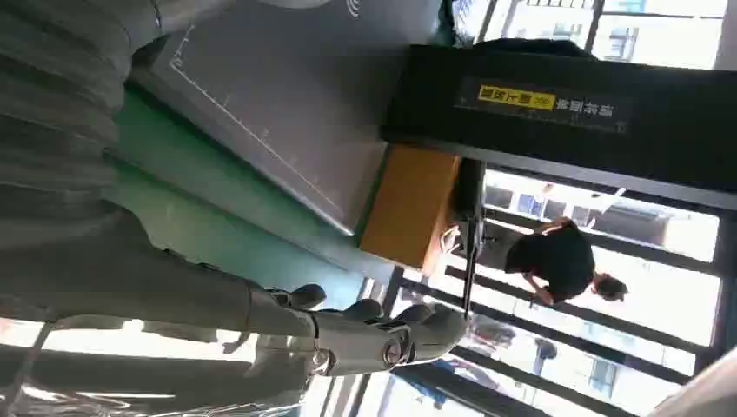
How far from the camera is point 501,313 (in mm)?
2998

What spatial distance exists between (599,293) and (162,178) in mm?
3103

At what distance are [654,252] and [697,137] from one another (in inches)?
112.85

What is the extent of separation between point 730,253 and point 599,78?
3015mm

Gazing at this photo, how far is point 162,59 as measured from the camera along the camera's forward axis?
0.224m

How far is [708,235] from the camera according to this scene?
2607mm

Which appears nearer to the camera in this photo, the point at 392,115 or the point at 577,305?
the point at 392,115

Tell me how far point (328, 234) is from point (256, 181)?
0.645ft

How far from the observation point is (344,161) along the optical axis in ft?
1.505

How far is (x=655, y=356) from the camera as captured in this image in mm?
2481

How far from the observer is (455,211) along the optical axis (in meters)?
0.658

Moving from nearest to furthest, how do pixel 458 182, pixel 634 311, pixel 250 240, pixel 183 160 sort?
pixel 183 160 < pixel 250 240 < pixel 458 182 < pixel 634 311

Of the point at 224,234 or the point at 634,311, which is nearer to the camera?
the point at 224,234

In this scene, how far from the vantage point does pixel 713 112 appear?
409 millimetres

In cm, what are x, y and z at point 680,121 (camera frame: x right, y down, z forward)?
(35.0, -10.1, 41.6)

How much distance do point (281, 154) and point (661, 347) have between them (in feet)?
10.183

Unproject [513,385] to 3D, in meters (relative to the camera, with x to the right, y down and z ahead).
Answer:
(1.071, 1.291, 2.764)

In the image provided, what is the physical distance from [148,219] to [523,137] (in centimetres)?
41.7

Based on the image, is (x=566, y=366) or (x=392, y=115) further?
(x=566, y=366)

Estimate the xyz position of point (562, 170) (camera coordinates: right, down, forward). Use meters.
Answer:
(0.239, -0.050, 0.459)

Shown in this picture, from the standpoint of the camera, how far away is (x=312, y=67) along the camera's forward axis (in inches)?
13.89

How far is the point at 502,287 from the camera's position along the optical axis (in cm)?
306.9

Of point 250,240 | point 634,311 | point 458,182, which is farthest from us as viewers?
point 634,311
